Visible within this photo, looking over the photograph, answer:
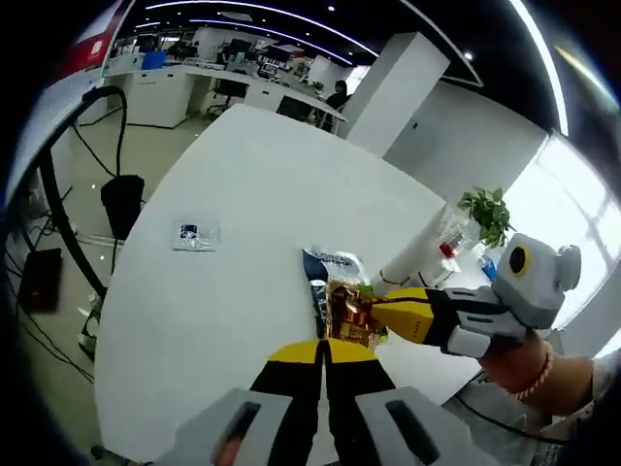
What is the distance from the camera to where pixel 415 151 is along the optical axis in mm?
2776

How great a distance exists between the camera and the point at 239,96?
2.158 m

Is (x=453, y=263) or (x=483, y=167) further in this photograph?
(x=483, y=167)

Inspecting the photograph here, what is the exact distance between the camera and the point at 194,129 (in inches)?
72.10

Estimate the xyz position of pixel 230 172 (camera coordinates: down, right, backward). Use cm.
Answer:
(-14.5, -17.7, -36.1)

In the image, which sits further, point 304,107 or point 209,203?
point 304,107

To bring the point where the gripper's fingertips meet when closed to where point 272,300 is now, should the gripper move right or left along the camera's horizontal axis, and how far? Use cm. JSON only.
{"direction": "left", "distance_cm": 5.4}

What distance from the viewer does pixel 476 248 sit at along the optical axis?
40.57 inches

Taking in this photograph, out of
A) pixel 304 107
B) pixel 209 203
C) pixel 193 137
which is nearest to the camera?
pixel 209 203

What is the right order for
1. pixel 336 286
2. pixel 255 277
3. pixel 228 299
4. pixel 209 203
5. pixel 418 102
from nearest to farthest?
pixel 336 286 → pixel 228 299 → pixel 255 277 → pixel 209 203 → pixel 418 102

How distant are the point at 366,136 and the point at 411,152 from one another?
3.143 feet

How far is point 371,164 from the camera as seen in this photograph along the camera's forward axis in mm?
898

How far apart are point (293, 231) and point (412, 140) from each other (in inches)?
134.10

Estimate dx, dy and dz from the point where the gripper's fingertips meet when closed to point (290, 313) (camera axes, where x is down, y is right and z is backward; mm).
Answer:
(30, -32, -110)

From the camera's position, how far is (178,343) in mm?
148

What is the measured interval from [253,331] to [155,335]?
109 mm

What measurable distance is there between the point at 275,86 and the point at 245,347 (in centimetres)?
263.3

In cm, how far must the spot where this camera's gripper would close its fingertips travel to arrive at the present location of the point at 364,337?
4.6

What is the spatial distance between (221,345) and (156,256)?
0.132 meters

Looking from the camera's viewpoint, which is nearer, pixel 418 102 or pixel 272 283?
pixel 272 283

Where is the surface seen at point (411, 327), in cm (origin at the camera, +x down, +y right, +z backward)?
(5.9, 6.6, -12.8)

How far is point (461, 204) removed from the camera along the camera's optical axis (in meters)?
0.997

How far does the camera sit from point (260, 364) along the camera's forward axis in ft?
0.581

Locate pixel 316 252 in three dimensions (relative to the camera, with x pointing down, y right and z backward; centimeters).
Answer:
(1.1, -0.4, -31.6)

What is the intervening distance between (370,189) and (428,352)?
1.670ft

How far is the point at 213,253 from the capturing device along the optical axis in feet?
0.773

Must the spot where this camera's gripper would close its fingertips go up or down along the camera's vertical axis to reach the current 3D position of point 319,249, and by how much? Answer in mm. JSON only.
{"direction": "up", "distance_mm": 45}
